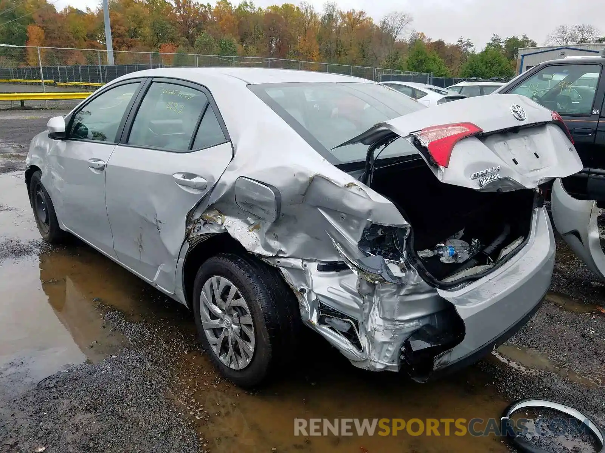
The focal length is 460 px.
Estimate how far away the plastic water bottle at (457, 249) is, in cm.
261.9
